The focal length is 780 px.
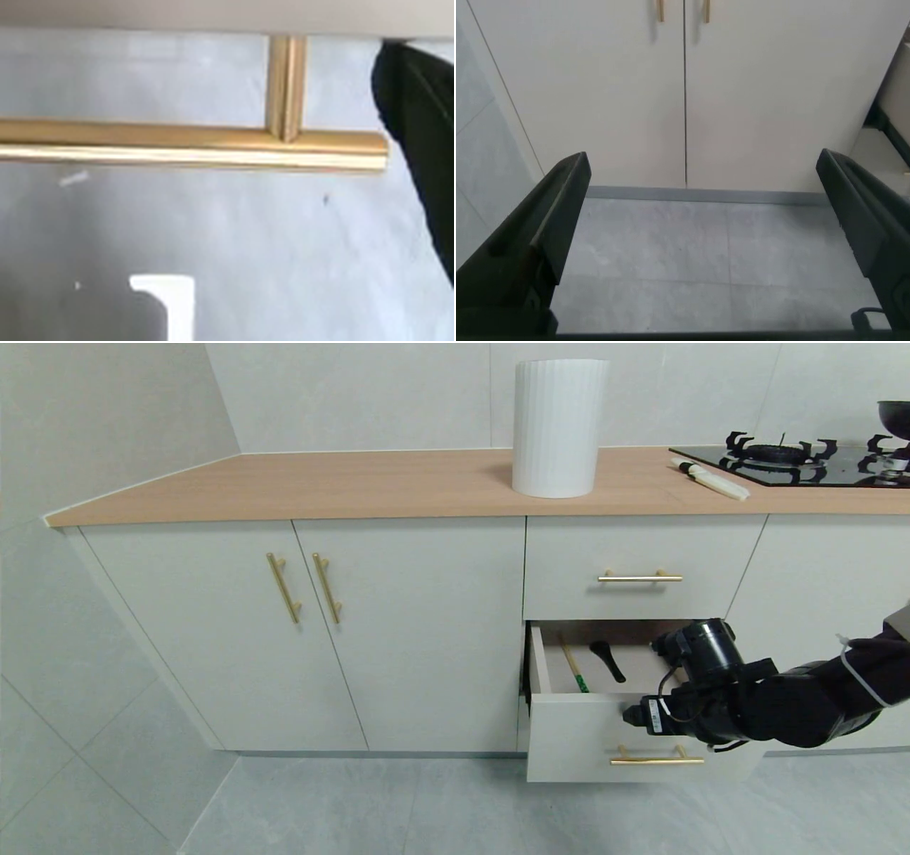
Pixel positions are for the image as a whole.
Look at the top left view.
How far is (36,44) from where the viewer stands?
0.62m

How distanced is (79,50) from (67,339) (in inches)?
10.38

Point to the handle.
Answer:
(102, 145)

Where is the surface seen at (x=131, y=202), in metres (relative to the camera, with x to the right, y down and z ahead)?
(-0.084, 0.028, 0.676)

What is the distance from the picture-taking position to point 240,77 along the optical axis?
2.191 ft

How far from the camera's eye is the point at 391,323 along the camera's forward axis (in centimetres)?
76.4

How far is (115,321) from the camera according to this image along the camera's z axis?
71.0cm

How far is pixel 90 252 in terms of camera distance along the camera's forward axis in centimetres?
68.9

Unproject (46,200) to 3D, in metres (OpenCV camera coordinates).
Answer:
(-0.155, 0.027, 0.657)

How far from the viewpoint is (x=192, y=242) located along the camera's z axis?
706mm

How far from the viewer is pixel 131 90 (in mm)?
650

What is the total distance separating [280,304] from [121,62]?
0.26m

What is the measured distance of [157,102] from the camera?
65.7 centimetres
